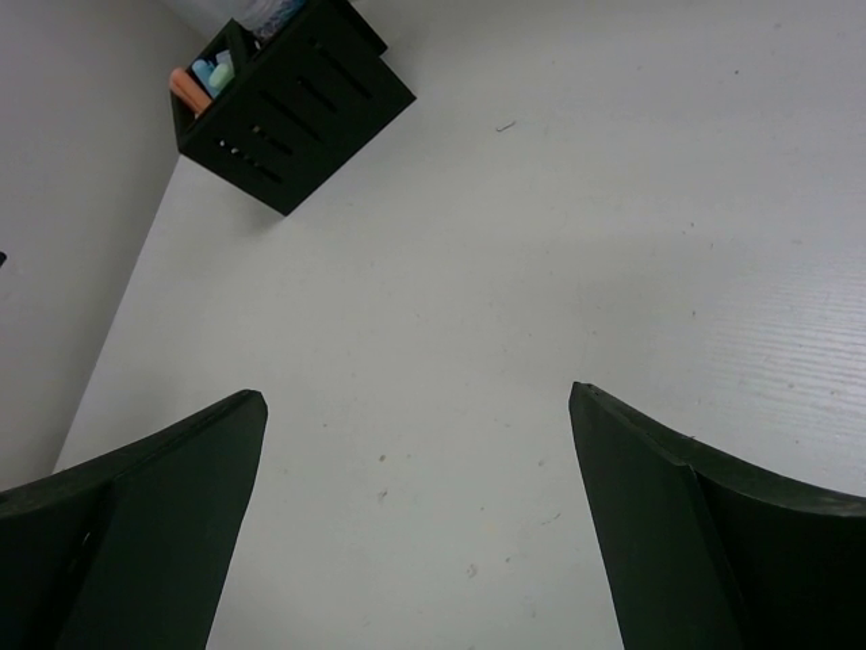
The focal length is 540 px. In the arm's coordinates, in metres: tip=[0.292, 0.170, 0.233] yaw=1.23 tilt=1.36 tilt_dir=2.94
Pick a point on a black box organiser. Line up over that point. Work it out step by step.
Black box organiser: pixel (307, 98)
Spot straight below the gripper: (626, 491)
Offset right in the picture ≈ -0.198 m
Offset up in the picture ≈ 0.348 m
Picture right, in the arm's axes = (cos(yaw), sin(yaw)) = (cos(1.23), sin(1.23)) = (0.334, 0.942)
Picture up, in the arm's axes = (-sin(yaw), cos(yaw)) = (-0.942, 0.334)
Move = offset right × picture right + offset up × picture up = -0.198 × (0.334, 0.942) + 0.348 × (-0.942, 0.334) = (-0.394, -0.070) m
Target = tip + move = (0.292, 0.170) + (-0.394, -0.070) = (-0.102, 0.100) m
Length of the move = √((-0.394)² + (-0.070)²) = 0.400 m
Lined up before moving (within 0.02 m)? 0.400 ≥ 0.02, so no
